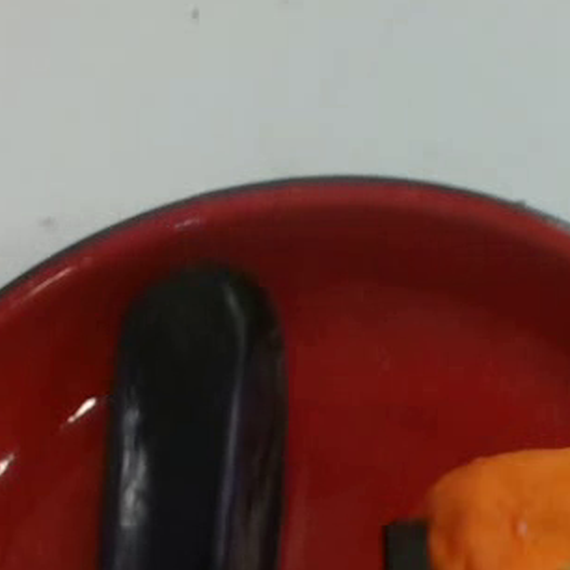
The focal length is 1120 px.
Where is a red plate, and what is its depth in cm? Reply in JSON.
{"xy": [459, 328], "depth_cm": 29.8}
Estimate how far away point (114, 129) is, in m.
0.353
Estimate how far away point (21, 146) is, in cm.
35.6
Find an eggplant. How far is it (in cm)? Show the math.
Location: (198, 403)
Endpoints: (100, 518), (279, 532)
Size in the image = √((279 − 100)² + (532 − 518)²) = 180 px
True size ≈ 4.2 cm
Depth = focal length × true size / size in the image = 1120 × 4.2 / 180 = 26.1 cm
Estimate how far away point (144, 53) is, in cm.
36.5
